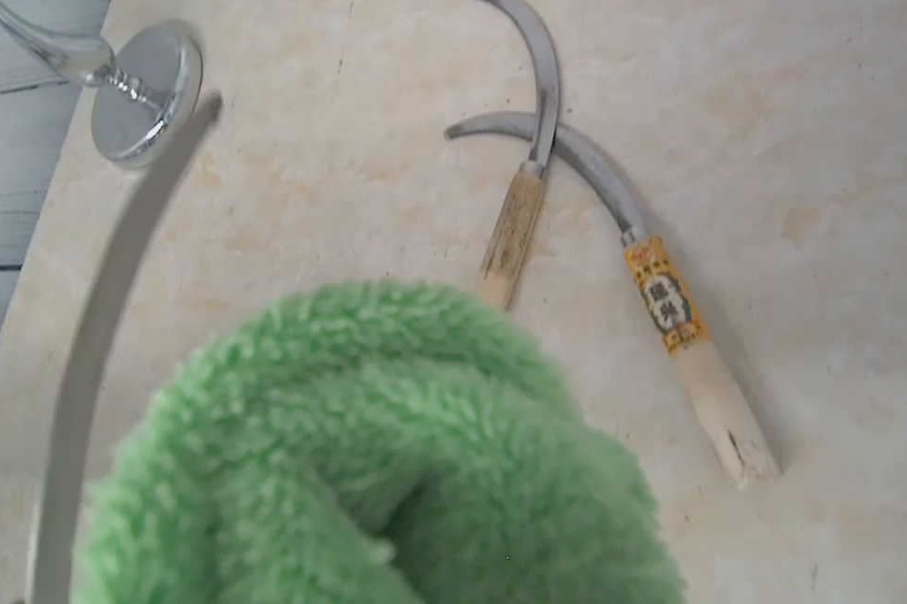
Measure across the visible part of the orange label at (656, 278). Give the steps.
Actual size ≈ 5.5 cm
Edge pixels: (639, 243), (689, 343)
Size in pixels = sqrt((689 - 639)^2 + (343 - 243)^2) = 112 px
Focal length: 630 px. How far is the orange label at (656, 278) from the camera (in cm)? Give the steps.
Distance = focal length * actual size / size in pixels = 630 * 5.5 / 112 = 30.9 cm
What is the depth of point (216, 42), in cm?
62.4
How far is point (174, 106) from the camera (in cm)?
60.3
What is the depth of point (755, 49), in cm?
35.8
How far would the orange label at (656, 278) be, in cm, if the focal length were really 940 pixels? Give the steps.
Distance = focal length * actual size / size in pixels = 940 * 5.5 / 112 = 46.2 cm
